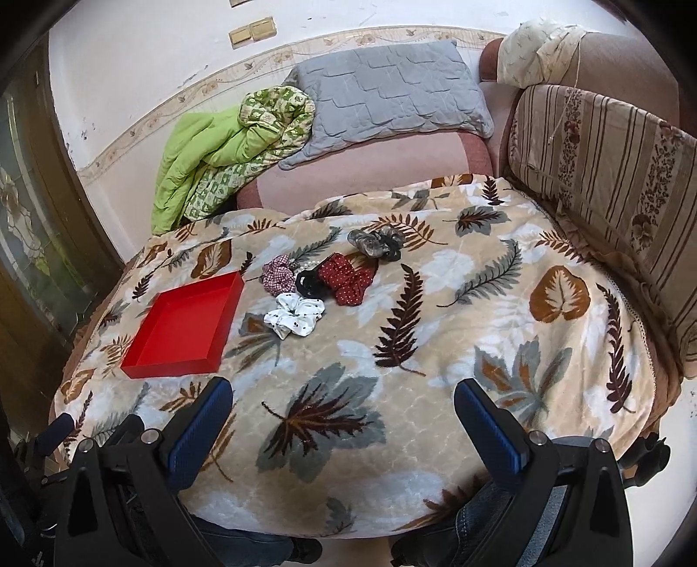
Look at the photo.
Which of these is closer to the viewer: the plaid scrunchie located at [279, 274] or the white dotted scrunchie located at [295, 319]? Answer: the white dotted scrunchie
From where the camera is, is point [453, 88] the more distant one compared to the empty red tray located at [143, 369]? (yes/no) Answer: yes
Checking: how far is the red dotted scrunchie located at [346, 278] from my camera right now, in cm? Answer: 43.3 centimetres
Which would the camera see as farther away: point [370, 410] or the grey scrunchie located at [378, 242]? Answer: the grey scrunchie located at [378, 242]
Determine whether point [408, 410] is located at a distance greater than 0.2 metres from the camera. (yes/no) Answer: yes
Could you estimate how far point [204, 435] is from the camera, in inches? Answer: 3.2 inches
